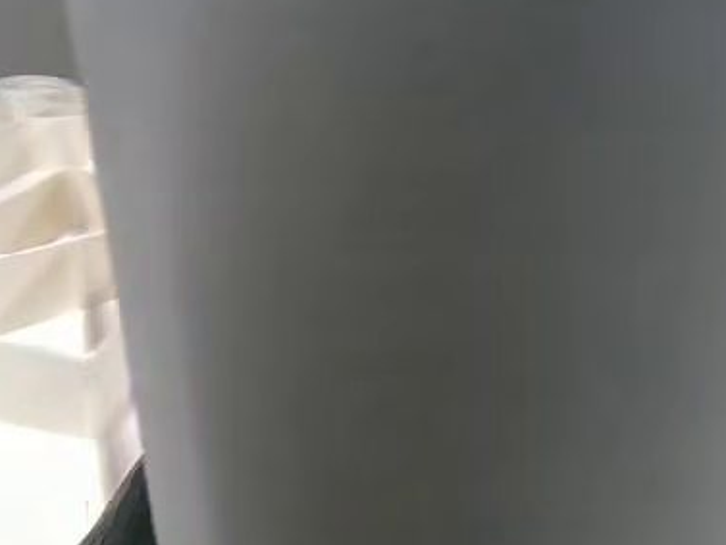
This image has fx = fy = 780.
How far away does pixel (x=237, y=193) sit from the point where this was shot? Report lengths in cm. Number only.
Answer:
4.7
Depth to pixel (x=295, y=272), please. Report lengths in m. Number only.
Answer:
0.047
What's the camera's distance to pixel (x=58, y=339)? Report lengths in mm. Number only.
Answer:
267
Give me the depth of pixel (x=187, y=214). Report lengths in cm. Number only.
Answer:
4.9
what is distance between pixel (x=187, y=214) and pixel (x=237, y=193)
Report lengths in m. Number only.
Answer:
0.004
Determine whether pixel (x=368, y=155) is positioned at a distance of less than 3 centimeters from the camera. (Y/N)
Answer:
N
